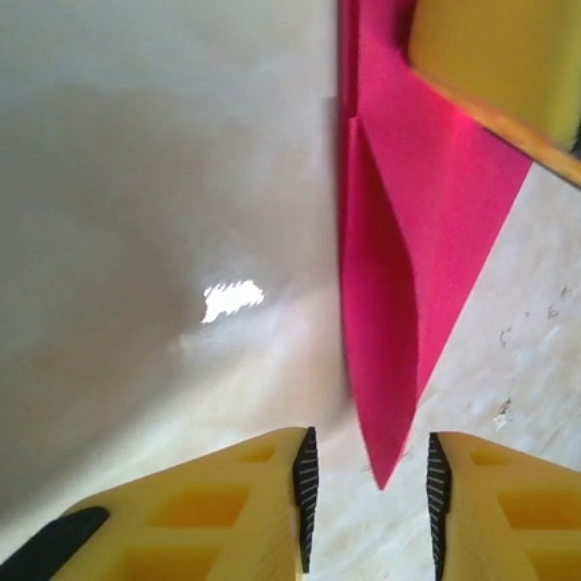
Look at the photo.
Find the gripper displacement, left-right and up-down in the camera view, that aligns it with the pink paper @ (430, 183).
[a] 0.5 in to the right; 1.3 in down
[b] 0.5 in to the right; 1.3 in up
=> [b] 0.5 in to the right; 1.3 in up
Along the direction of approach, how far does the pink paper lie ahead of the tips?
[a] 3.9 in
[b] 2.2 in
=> [b] 2.2 in
